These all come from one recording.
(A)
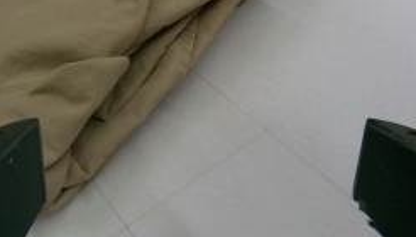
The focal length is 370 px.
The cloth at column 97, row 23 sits 7.1 inches from the camera.
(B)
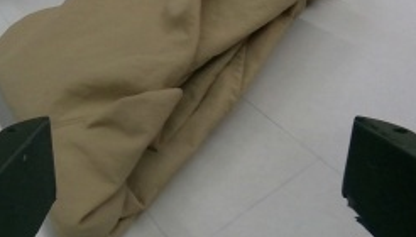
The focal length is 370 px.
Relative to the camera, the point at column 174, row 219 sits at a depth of 7.3 inches.
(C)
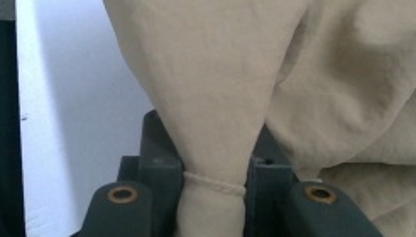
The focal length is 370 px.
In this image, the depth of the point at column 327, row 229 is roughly 2.5 inches.
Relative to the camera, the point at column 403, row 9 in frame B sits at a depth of 12.2 inches.
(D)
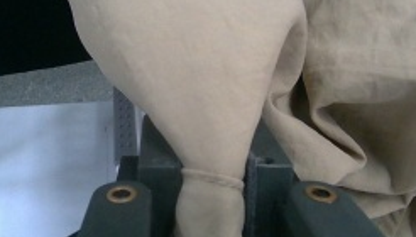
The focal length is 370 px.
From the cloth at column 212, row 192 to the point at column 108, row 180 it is 7.5 inches.
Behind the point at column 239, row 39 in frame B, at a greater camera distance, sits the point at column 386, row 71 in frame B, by 2.2 inches.
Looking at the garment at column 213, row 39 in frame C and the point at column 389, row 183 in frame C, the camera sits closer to the garment at column 213, row 39 in frame C.
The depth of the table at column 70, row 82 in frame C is 6.9 inches.
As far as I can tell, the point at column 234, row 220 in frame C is 3.0 inches from the camera.
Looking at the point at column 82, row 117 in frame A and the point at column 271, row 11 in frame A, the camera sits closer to the point at column 82, row 117 in frame A.
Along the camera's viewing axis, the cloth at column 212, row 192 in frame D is 3.1 inches out.
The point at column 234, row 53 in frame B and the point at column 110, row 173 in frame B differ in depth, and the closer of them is the point at column 110, row 173 in frame B.
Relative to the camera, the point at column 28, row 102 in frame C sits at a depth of 6.5 inches.
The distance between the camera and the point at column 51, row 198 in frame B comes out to 3.6 inches.
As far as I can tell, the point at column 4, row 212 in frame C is 9.3 inches from the camera.
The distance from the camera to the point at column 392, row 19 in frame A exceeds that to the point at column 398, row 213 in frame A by 8.2 inches.
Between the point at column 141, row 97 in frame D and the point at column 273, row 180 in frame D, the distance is 1.4 inches.
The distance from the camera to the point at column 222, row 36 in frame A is 10.5 inches.
